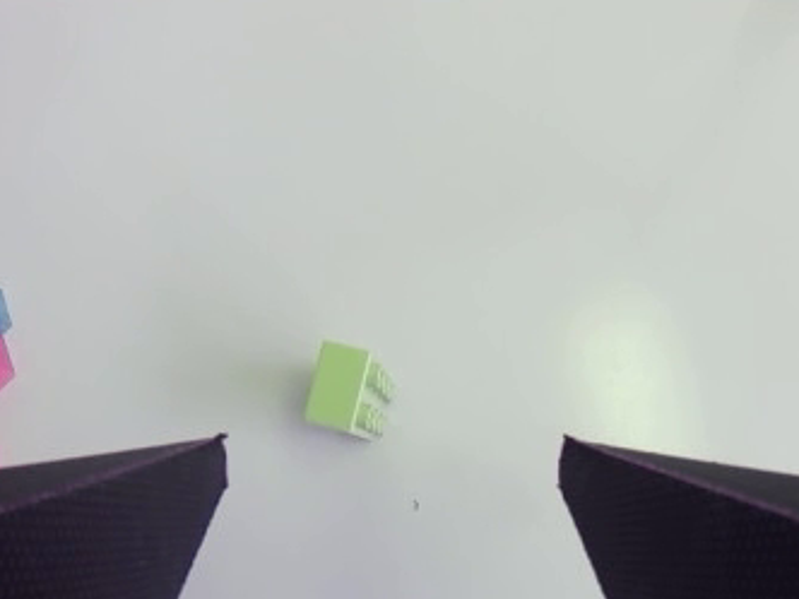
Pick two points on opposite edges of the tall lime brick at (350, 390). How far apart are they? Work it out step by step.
True span ~ 3.1 cm
Endpoints: (340, 431), (361, 349)
Span in the image = sqrt((361 - 340)**2 + (431 - 349)**2) = 85 px
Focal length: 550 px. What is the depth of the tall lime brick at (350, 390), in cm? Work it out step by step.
Depth = focal length * true span / span in the image = 550 * 3.1 / 85 = 20.1 cm
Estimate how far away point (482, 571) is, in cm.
23.2
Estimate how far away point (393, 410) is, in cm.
25.7
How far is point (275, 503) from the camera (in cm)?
24.9
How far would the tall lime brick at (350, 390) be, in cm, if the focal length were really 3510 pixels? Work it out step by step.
Depth = focal length * true span / span in the image = 3510 * 3.1 / 85 = 128.0 cm
